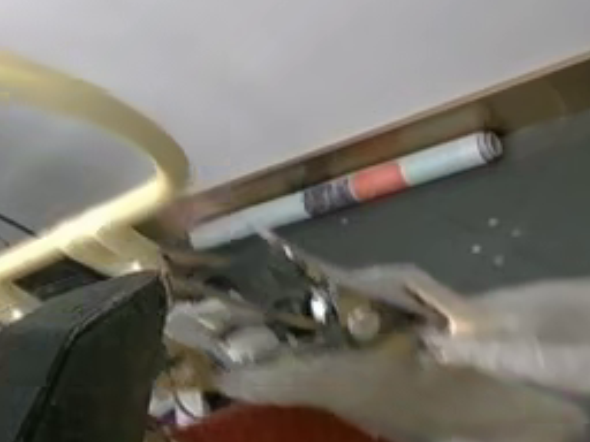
Checking the spot at pixel (148,348) against the spot at pixel (452,150), the farther from the camera turns out to be the spot at pixel (452,150).
The z-distance from the camera to the spot at pixel (28,390) is 7.3 cm.
Between the spot at pixel (114,383) and the spot at pixel (429,125), the greater distance from the camera belongs to the spot at pixel (429,125).
